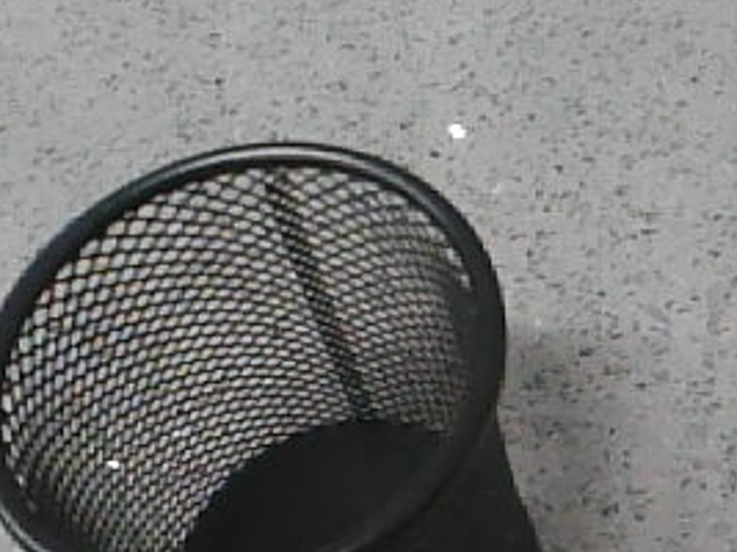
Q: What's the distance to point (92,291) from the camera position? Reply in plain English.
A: The estimated depth of point (92,291) from the camera is 23.1 centimetres.
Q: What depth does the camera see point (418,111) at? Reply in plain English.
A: The depth at point (418,111) is 37.7 centimetres.
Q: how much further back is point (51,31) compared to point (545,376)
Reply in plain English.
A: The distance from the camera to point (51,31) exceeds that to point (545,376) by 11.2 centimetres.
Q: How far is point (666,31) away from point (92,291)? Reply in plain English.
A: The direct distance between point (666,31) and point (92,291) works out to 20.8 centimetres.
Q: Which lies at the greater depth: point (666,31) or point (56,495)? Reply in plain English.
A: In terms of distance to the camera, between point (666,31) and point (56,495) the larger belongs to point (666,31).
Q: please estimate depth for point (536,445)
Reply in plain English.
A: In camera coordinates, point (536,445) has a depth of 30.6 centimetres.
